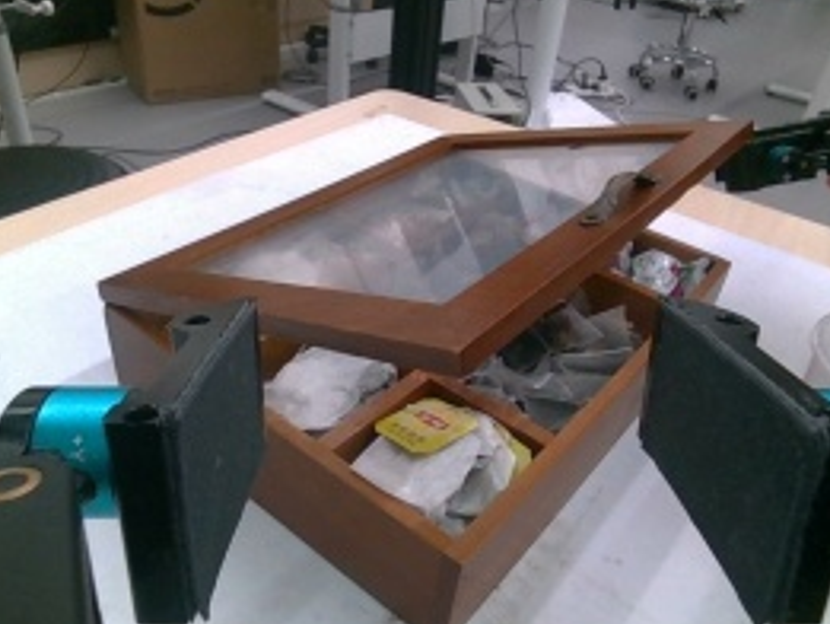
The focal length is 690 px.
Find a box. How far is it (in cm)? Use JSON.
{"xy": [195, 4], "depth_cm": 238.6}
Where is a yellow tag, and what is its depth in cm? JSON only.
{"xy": [430, 425], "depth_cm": 25.4}
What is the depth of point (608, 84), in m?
2.995
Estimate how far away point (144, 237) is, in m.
0.447
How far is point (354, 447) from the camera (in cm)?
25.0
